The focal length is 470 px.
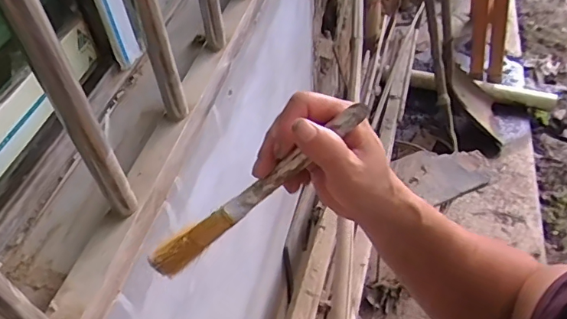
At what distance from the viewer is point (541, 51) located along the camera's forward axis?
2352 mm

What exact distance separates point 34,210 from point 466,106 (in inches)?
68.51

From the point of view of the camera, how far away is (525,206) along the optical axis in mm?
1677

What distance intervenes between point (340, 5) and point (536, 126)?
1.045 metres

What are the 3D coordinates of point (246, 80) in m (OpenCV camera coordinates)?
(-0.052, -0.109, 0.656)

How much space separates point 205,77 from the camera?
52.5 centimetres

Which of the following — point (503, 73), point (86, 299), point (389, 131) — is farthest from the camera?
point (503, 73)

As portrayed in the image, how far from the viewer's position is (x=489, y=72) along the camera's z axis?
2.196 m

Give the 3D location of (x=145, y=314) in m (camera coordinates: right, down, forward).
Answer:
(-0.132, 0.149, 0.453)

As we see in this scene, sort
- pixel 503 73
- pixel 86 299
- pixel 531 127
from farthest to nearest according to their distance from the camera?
pixel 503 73
pixel 531 127
pixel 86 299

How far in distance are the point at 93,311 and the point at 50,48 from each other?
198mm

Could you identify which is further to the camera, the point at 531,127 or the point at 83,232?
the point at 531,127

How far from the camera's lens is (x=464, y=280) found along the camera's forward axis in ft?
1.215

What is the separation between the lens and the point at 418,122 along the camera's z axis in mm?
2059

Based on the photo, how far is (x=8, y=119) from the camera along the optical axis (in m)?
0.442

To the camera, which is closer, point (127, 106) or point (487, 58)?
point (127, 106)

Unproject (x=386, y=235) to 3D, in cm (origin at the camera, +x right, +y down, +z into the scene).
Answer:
(7.6, 5.6, 34.3)

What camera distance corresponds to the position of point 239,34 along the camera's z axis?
0.603 meters

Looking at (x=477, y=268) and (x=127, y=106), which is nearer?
(x=477, y=268)

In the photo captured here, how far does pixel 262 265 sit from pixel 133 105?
61.5 centimetres

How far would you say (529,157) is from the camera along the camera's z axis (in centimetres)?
186.3

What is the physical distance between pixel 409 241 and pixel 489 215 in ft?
4.881

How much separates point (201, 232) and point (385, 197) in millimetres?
126
